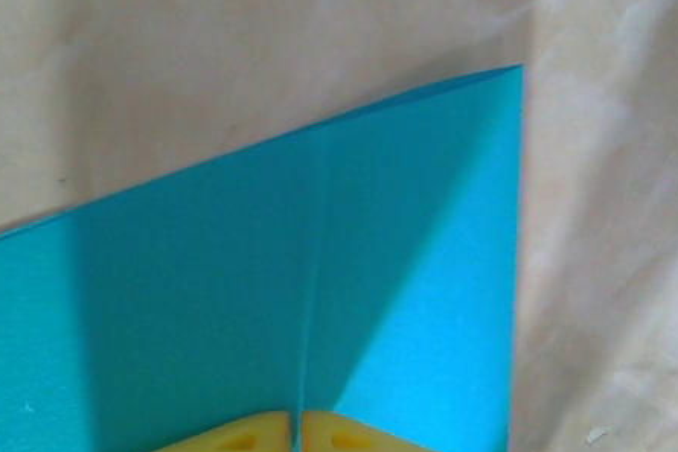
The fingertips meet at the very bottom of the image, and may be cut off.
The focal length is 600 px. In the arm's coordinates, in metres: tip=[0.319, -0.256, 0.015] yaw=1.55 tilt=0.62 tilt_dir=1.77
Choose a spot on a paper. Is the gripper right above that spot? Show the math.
Paper: pixel (322, 268)
Where the gripper would land: (290, 437)
Gap right in the picture ≈ 0.005 m
Gap up in the picture ≈ 0.027 m
Picture right, in the arm's axes = (cos(yaw), sin(yaw)) = (cos(1.55), sin(1.55)) = (0.021, 1.000)
Picture up, in the arm's axes = (-sin(yaw), cos(yaw)) = (-1.000, 0.021)
Move = gap right × picture right + gap up × picture up = 0.005 × (0.021, 1.000) + 0.027 × (-1.000, 0.021) = (-0.027, 0.006) m
New position = tip + move = (0.319, -0.256) + (-0.027, 0.006) = (0.292, -0.250) m
Distance to move = √((-0.027)² + 0.006²) = 0.028 m
Lined up (within 0.02 m)? 0.028 ≥ 0.02, so no
